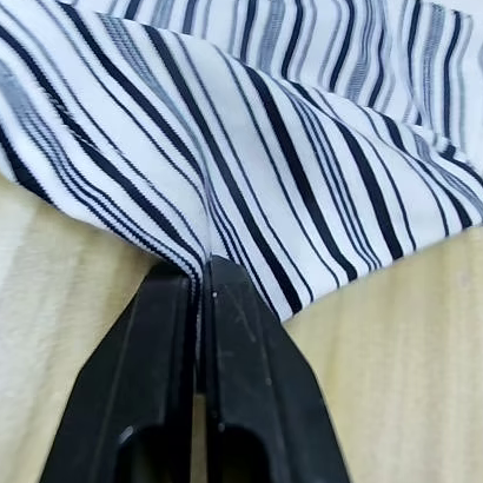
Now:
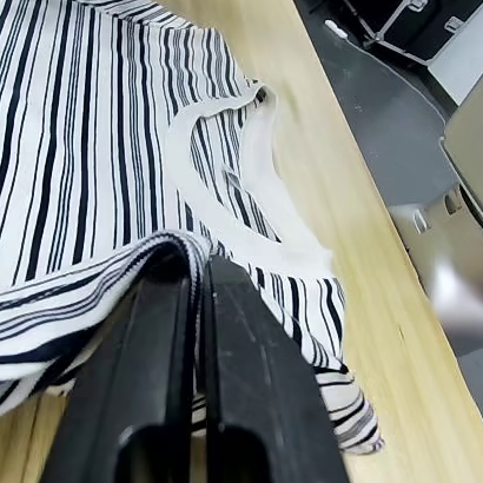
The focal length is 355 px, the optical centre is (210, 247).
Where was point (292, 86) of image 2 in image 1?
out of view
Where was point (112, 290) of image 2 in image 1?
moved
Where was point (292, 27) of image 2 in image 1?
out of view
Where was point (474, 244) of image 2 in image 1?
out of view
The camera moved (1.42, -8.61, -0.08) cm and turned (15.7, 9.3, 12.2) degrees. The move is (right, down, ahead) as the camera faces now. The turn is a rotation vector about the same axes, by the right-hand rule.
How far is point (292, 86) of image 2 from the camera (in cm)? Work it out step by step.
In image 1: out of view, so can't triangulate
Estimated depth ≈ 34.0 cm
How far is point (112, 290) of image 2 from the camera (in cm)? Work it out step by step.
In image 1: it moved, so can't triangulate
Estimated depth ≈ 9.7 cm
